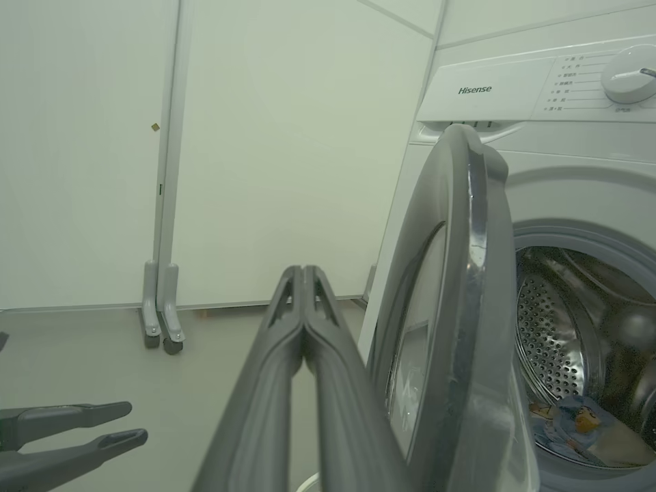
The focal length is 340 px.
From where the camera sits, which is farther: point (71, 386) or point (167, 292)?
point (167, 292)

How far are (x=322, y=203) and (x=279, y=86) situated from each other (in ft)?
1.26

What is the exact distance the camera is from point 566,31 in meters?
0.78

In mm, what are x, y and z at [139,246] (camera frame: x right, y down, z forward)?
(-633, -1, 1055)

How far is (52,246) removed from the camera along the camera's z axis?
3.070ft

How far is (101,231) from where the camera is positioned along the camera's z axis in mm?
989

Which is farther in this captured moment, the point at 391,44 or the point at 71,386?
the point at 391,44

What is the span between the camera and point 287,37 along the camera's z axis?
3.211 ft

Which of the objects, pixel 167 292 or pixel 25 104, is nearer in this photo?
pixel 25 104

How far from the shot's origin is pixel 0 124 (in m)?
0.79

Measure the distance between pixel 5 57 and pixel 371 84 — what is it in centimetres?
100.2

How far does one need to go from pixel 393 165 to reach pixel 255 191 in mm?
482

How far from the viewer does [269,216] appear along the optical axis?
1.13 metres

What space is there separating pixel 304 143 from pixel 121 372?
894mm

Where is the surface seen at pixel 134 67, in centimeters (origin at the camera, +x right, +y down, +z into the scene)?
(-52.8, -49.0, 88.0)

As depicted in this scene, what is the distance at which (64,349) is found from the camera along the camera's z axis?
3.022ft

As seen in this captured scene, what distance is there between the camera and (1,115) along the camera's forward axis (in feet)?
2.58
